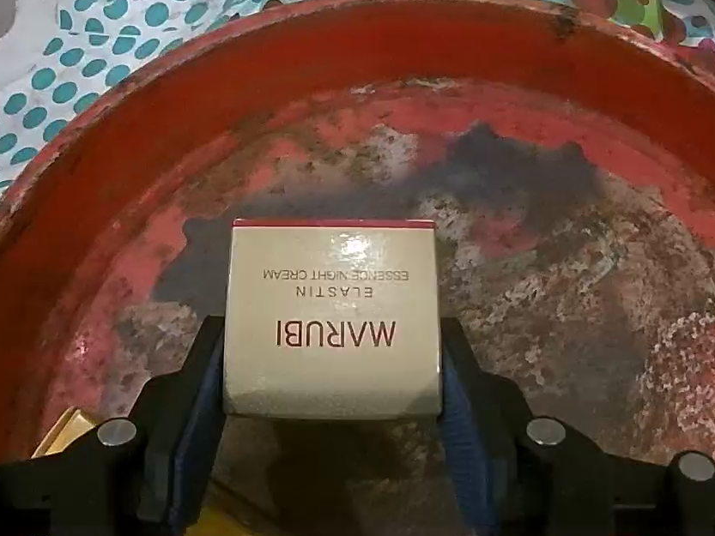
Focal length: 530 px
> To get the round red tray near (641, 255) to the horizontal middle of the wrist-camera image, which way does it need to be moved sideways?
left
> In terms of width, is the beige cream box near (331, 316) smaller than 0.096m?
yes
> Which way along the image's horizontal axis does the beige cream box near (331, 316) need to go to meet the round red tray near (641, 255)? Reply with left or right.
right
